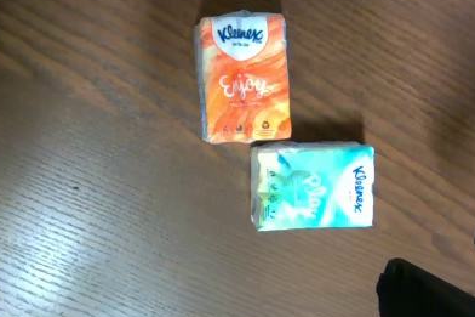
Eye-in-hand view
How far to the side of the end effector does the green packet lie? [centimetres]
7.9 cm to the right to line up with the green packet.

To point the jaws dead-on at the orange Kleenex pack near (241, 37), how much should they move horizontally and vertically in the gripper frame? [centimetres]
In the end effector's frame, pointing the fingers straight at the orange Kleenex pack near (241, 37) calls for a shift of 3.6 cm to the right and 2.7 cm up.

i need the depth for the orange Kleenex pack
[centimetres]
Somewhere near 22.9 cm.

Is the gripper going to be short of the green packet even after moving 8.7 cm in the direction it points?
Yep.

